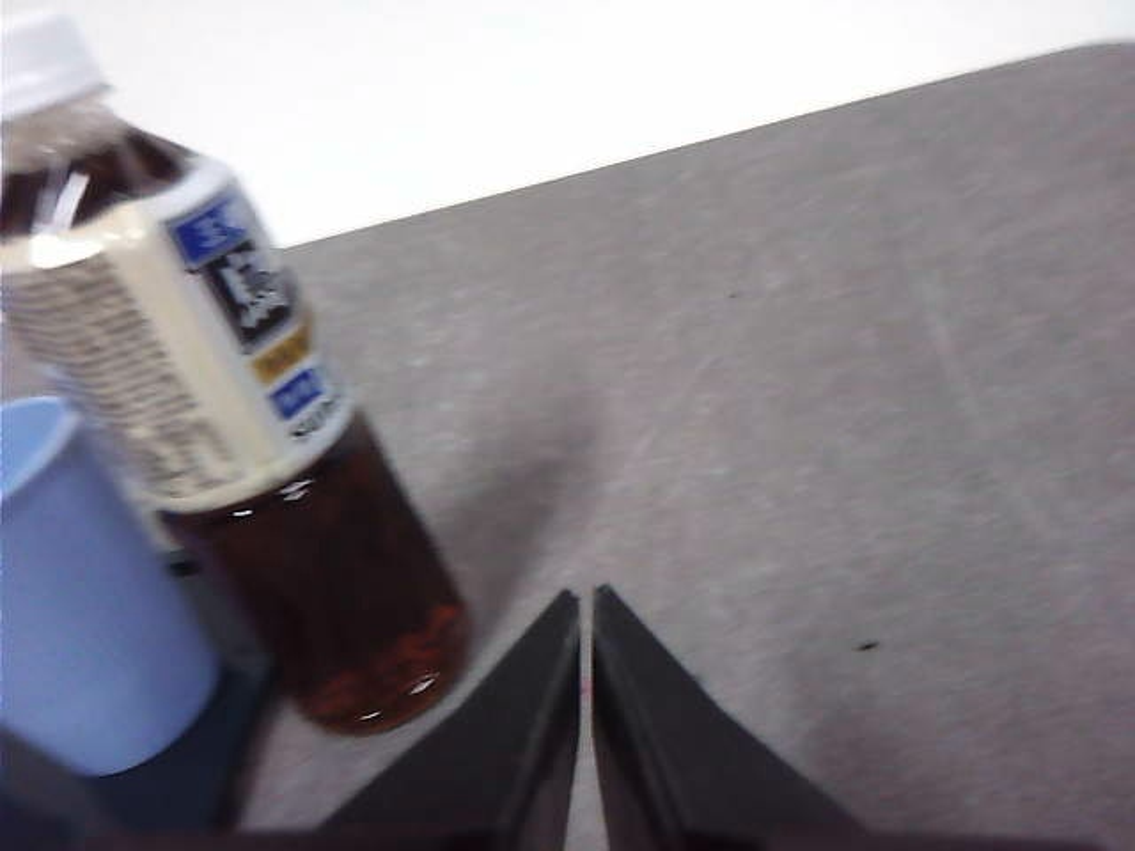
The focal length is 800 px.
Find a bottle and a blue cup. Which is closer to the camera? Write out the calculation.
Bottle: at (151, 293), depth ≈ 17.3 cm
Blue cup: at (112, 669), depth ≈ 24.9 cm
Depths: 17.3 < 24.9
Answer: bottle
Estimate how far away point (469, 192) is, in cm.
67.0
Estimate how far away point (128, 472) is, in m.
0.203
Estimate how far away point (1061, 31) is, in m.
0.606
